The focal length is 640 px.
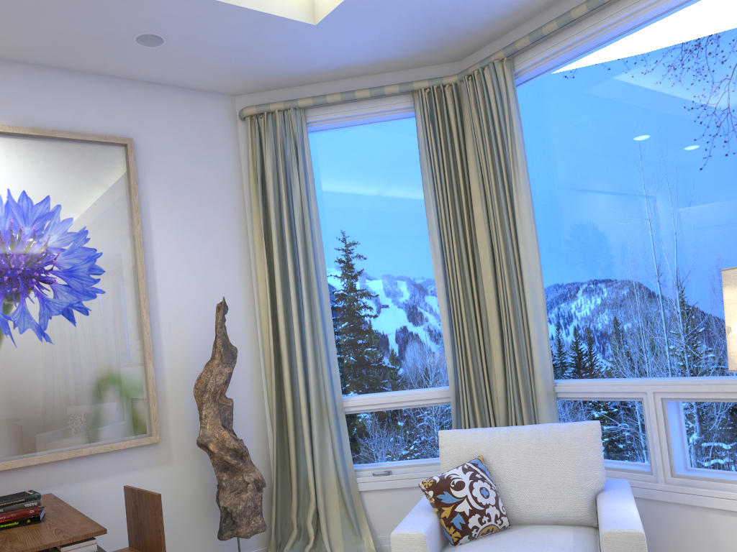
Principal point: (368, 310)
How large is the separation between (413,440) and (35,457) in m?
1.74

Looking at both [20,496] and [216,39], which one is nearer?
[20,496]

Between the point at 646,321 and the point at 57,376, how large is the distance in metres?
2.53

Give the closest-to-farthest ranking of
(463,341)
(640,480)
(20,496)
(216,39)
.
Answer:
(20,496)
(640,480)
(216,39)
(463,341)

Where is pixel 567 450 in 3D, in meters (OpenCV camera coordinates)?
(0.74, 0.52, 2.38)

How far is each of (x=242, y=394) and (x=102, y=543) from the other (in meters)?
0.93

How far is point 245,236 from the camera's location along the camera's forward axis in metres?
3.40

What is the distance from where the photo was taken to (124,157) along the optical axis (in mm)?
3056

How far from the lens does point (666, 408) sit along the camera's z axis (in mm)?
2547

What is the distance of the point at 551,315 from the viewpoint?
3039 millimetres

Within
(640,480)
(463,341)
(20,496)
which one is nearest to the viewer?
(20,496)

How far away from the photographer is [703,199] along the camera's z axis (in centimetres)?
245

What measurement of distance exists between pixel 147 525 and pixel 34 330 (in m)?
0.99

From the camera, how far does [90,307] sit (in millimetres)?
2894

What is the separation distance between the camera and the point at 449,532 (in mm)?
2250

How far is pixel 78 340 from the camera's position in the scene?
2.85 meters

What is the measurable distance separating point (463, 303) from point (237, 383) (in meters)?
1.23

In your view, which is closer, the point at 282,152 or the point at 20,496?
the point at 20,496

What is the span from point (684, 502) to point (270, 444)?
1.96 metres

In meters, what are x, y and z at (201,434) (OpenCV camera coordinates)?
(-0.77, 0.57, 2.94)

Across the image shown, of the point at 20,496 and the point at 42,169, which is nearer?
the point at 20,496

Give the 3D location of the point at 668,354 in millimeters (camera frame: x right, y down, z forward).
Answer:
(1221, 181, 2590)

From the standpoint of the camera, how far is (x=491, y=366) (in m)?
3.17
